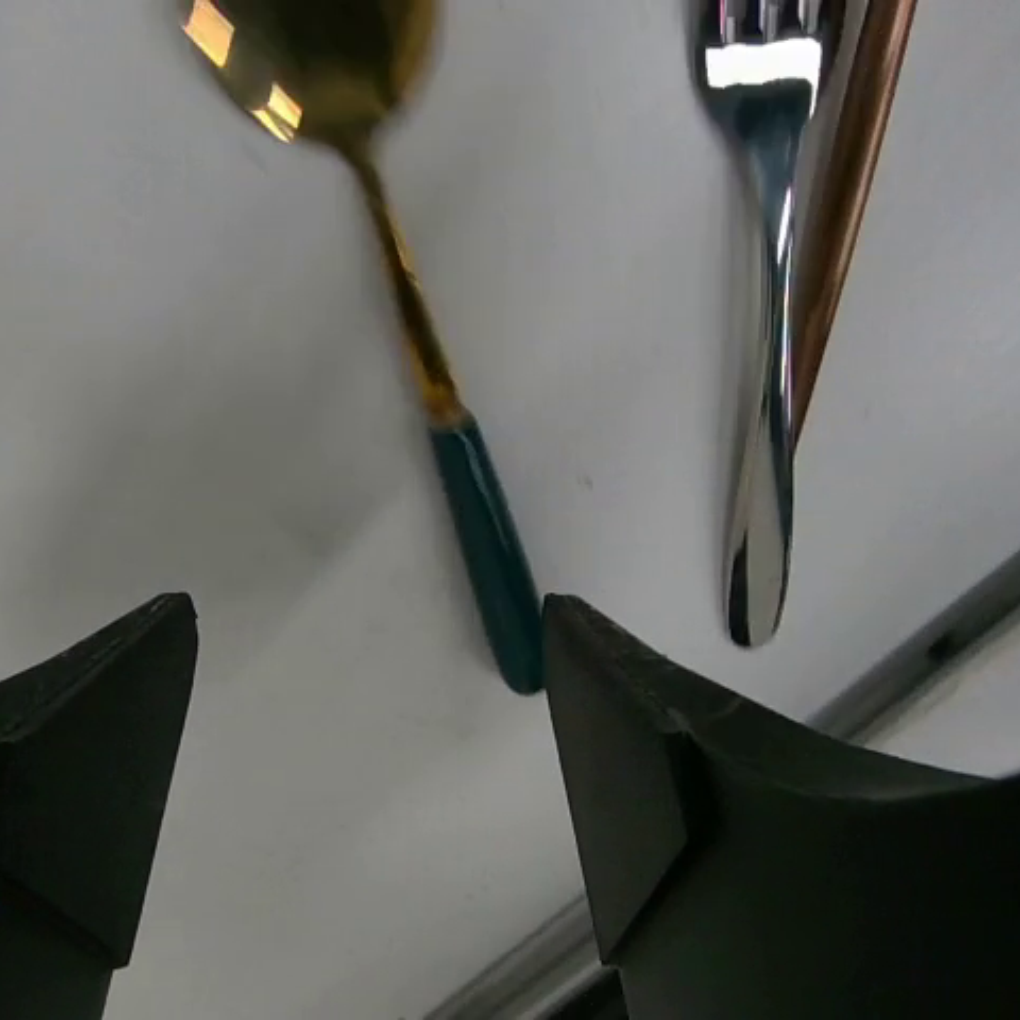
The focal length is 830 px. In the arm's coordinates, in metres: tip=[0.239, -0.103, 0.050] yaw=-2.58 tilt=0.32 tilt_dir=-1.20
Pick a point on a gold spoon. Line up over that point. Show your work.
Gold spoon: at (315, 69)
Spot straight below the gripper: (356, 480)
Gap right in the picture ≈ -0.004 m
Gap up in the picture ≈ 0.083 m
Picture right, in the arm's axes = (cos(yaw), sin(yaw)) = (cos(-2.58), sin(-2.58)) = (-0.846, -0.533)
Picture up, in the arm's axes = (-sin(yaw), cos(yaw)) = (0.533, -0.846)
Move = gap right × picture right + gap up × picture up = -0.004 × (-0.846, -0.533) + 0.083 × (0.533, -0.846) = (0.048, -0.068) m
Goal = tip + move = (0.239, -0.103) + (0.048, -0.068) = (0.287, -0.171) m
Length of the move = √(0.048² + (-0.068)²) = 0.083 m
Lined up before the move (within 0.02 m)? 0.083 ≥ 0.02, so no
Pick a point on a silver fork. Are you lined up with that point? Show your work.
Silver fork: at (763, 52)
Spot straight below the gripper: (356, 480)
Gap right in the picture ≈ 0.074 m
Gap up in the picture ≈ 0.085 m
Picture right, in the arm's axes = (cos(yaw), sin(yaw)) = (cos(-2.58), sin(-2.58)) = (-0.846, -0.533)
Picture up, in the arm's axes = (-sin(yaw), cos(yaw)) = (0.533, -0.846)
Move = gap right × picture right + gap up × picture up = 0.074 × (-0.846, -0.533) + 0.085 × (0.533, -0.846) = (-0.017, -0.111) m
Goal = tip + move = (0.239, -0.103) + (-0.017, -0.111) = (0.222, -0.214) m
Length of the move = √((-0.017)² + (-0.111)²) = 0.112 m
Lined up (within 0.02 m)? 0.112 ≥ 0.02, so no
